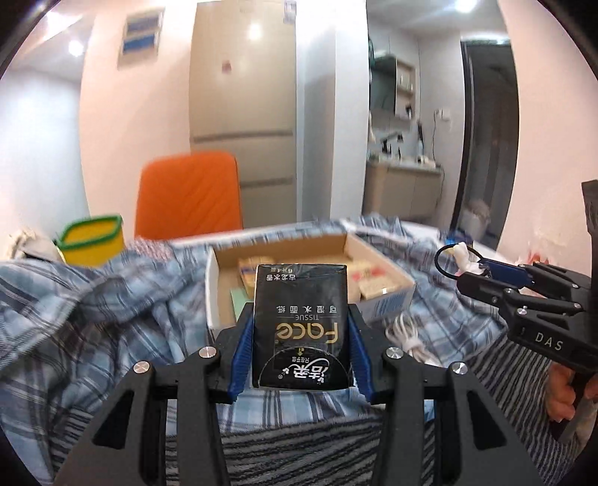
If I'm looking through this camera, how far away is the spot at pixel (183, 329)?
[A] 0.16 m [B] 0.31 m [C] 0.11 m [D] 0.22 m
[D]
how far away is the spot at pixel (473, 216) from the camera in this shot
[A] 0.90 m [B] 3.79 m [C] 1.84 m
[C]
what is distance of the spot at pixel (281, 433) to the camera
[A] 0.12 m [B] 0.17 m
[A]
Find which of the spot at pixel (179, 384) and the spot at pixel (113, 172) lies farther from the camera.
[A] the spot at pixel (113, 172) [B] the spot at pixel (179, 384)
[A]
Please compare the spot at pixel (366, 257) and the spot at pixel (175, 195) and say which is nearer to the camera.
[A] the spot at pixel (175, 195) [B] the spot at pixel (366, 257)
[B]
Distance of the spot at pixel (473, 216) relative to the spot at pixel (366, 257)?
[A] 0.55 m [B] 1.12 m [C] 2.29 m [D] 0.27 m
[C]
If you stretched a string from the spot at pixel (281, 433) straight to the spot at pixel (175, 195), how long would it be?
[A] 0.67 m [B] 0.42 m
[A]
